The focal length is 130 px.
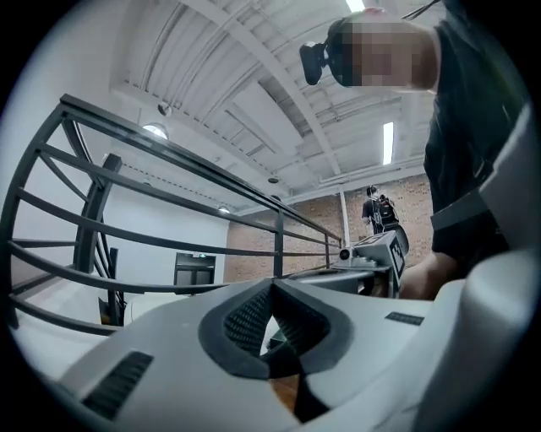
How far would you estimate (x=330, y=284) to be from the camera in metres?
0.112

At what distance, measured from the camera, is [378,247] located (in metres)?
0.142

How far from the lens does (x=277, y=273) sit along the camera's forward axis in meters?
0.933

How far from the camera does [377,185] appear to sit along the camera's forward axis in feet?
10.444
